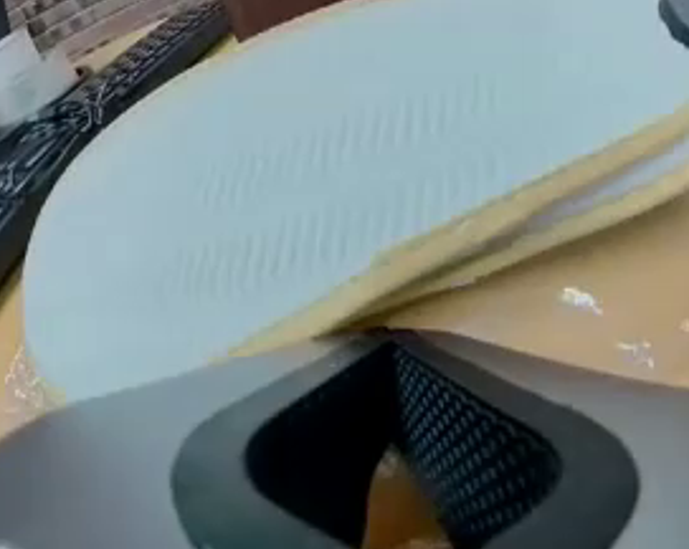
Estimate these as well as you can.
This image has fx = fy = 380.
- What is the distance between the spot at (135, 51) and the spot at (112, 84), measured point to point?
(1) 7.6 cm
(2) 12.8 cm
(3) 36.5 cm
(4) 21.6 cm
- (1) 7.6 cm
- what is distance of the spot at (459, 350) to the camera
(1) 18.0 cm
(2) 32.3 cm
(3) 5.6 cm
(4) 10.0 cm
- (4) 10.0 cm
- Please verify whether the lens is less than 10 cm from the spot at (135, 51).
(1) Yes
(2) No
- (2) No
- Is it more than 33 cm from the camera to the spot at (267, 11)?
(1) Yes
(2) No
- (2) No
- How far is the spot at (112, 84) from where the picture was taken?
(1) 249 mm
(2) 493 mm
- (1) 249 mm
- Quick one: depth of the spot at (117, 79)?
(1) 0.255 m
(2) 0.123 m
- (1) 0.255 m
